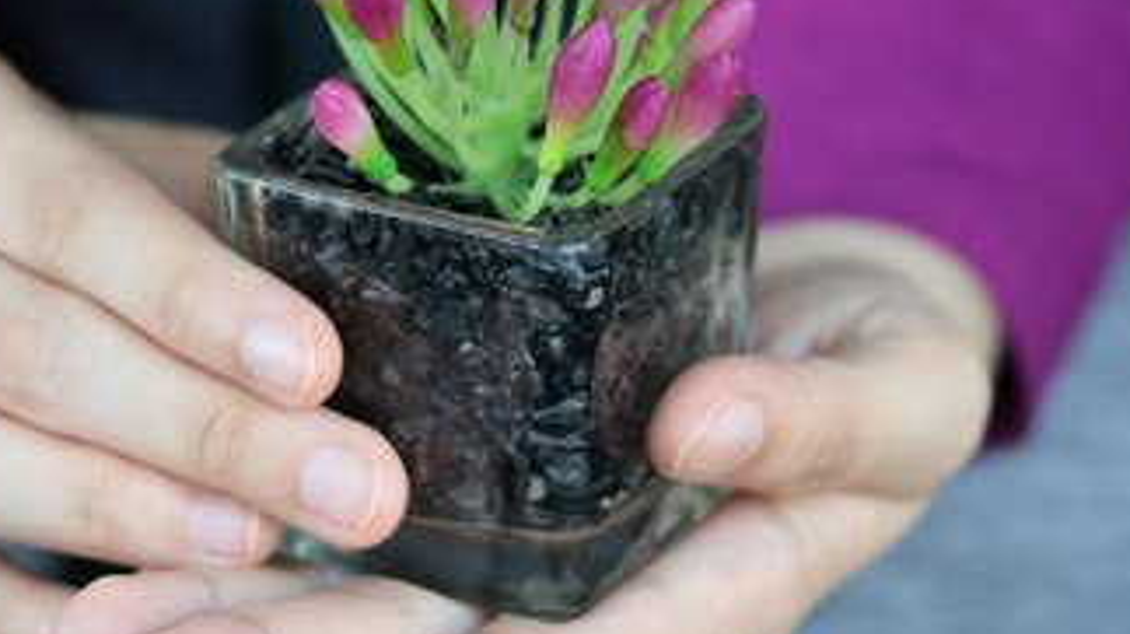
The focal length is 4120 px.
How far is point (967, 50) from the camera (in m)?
0.698
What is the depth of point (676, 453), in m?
0.550
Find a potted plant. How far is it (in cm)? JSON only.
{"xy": [512, 152], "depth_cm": 55.1}
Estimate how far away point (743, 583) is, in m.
0.580
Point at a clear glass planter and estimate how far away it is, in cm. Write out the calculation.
Pixel: (512, 352)
Edges: (218, 169), (708, 499)
Size in pixels = sqrt((708 - 218)^2 + (499 - 169)^2) = 591 px
Real size: about 7.9 cm
Distance from the camera = focal length * real size / size in pixels = 4120 * 7.9 / 591 = 55.1 cm
